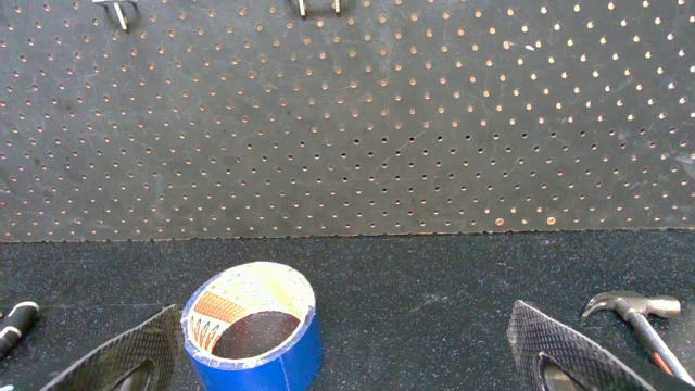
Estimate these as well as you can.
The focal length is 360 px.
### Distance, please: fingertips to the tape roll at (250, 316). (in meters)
0.219 m

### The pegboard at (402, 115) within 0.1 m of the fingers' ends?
no

